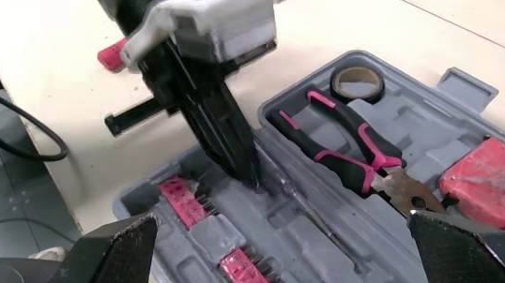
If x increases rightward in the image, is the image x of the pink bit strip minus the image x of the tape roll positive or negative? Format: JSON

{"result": "negative"}

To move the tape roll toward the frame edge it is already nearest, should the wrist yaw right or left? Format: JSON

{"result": "left"}

